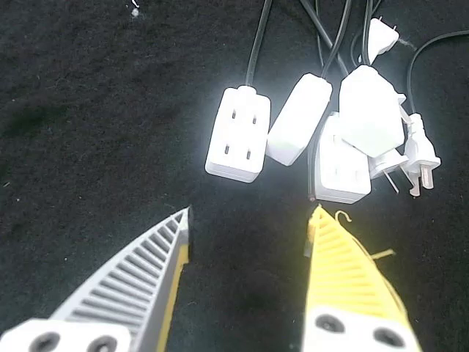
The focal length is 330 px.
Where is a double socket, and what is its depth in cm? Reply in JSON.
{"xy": [236, 133], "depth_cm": 17.8}
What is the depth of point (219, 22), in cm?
22.5
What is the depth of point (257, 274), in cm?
17.8
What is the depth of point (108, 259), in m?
0.168
